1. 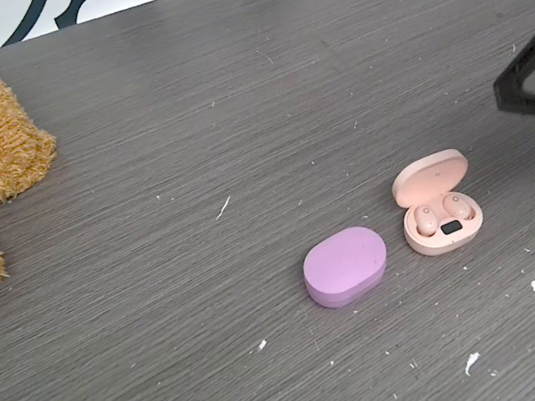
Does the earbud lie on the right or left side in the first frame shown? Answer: right
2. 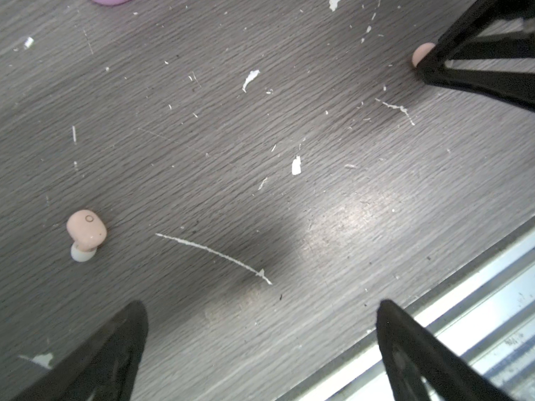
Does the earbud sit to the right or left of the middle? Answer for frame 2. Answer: left
